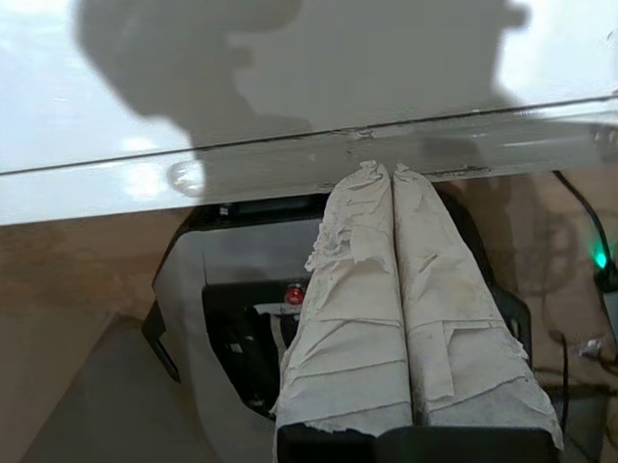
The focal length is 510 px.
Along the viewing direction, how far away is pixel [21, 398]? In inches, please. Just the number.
39.6
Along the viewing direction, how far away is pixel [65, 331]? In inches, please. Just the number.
44.1
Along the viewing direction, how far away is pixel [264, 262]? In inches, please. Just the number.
26.2
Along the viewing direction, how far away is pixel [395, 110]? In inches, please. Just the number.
9.7
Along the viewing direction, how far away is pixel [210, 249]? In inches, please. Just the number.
26.5
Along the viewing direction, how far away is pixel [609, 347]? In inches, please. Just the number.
36.5
